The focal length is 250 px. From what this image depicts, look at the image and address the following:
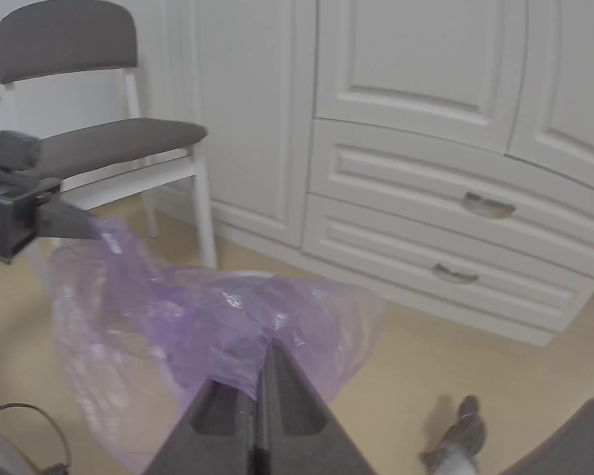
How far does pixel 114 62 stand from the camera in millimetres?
447

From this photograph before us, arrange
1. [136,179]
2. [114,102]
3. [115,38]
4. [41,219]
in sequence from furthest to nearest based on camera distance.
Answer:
[114,102]
[115,38]
[136,179]
[41,219]

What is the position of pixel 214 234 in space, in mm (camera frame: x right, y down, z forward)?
(-296, -9, 860)

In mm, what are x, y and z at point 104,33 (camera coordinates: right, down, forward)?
(-482, -530, 379)

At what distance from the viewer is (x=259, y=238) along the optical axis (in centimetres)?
77.1

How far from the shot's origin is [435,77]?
37.5 centimetres

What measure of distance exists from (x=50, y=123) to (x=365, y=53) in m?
1.122

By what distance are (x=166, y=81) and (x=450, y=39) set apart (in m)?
0.742

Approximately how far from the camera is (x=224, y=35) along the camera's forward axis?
1.513ft

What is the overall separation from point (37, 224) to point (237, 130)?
542 millimetres

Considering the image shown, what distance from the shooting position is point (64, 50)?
0.320 m

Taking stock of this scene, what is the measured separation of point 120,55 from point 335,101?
590mm

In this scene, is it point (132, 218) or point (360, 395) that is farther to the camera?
point (132, 218)

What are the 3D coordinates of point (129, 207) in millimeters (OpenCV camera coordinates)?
(-764, -126, 959)

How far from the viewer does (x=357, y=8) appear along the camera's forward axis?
351mm

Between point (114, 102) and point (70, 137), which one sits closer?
point (70, 137)

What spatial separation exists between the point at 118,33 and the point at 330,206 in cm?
74.4

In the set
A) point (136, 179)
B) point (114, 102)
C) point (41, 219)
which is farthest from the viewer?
point (114, 102)

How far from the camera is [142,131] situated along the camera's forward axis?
37.3cm

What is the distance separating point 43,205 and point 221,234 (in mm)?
705

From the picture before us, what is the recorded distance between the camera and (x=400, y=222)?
551 mm

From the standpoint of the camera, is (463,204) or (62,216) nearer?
(62,216)

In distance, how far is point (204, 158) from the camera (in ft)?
1.478
